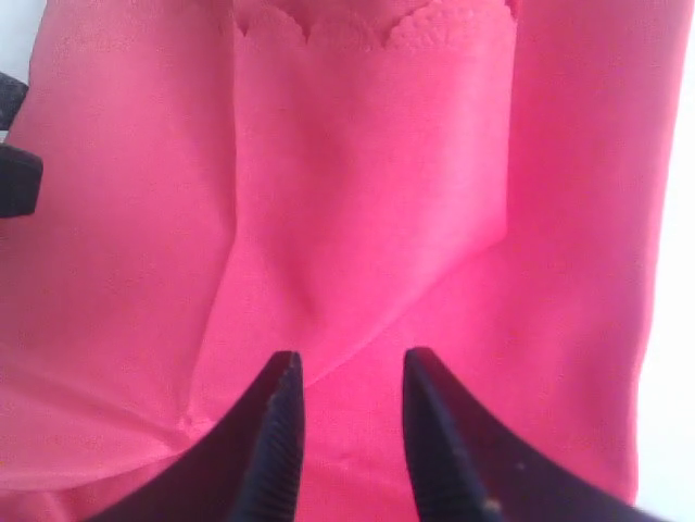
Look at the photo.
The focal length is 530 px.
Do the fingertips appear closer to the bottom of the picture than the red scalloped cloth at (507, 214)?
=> Yes.
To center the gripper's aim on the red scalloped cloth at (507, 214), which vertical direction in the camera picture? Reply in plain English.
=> Up from the camera's view.
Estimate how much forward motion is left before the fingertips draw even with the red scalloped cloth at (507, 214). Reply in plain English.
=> Approx. 9 cm.
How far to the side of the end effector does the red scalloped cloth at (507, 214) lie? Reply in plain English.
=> 6 cm to the right to line up with the red scalloped cloth at (507, 214).
